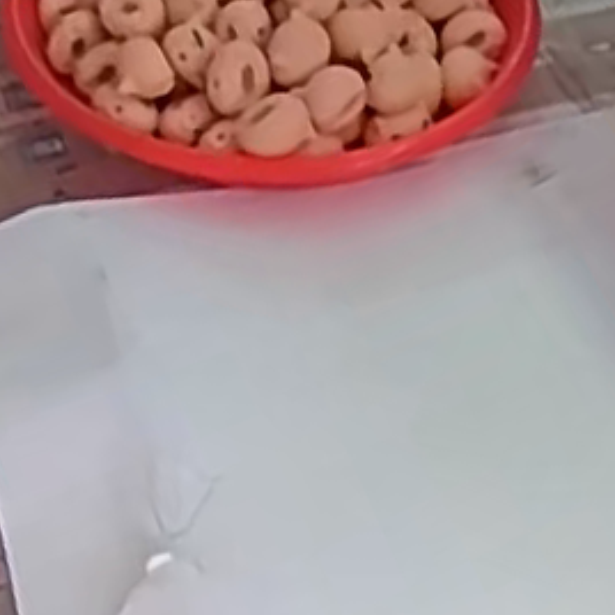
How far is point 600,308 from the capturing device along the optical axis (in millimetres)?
524

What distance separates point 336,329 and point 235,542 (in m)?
0.10

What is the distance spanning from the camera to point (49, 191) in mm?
552

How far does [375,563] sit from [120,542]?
0.08 m

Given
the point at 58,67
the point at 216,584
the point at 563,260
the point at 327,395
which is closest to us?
the point at 216,584

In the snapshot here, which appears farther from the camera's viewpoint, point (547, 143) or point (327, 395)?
point (547, 143)

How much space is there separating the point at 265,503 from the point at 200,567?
0.03 m

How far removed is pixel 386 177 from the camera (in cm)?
55.8

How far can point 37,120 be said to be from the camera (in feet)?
1.92

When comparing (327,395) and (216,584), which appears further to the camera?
(327,395)

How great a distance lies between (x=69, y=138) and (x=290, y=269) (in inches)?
4.65

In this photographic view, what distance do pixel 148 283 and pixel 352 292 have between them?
0.08 metres

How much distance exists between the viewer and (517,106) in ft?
1.97

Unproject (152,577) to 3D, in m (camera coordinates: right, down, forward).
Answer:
(-0.049, 0.086, 0.433)

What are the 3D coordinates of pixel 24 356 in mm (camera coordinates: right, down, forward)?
(-104, 18, 501)

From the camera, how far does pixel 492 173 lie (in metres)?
0.56

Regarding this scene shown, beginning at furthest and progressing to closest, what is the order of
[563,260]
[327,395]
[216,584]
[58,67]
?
[58,67] → [563,260] → [327,395] → [216,584]

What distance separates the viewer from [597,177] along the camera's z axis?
0.57m

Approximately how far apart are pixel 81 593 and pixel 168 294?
127 mm

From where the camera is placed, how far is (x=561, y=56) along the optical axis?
627 mm

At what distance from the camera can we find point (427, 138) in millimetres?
559

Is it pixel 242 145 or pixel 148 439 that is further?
pixel 242 145

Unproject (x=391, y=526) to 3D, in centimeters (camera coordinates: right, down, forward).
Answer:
(2.8, 7.4, 45.6)
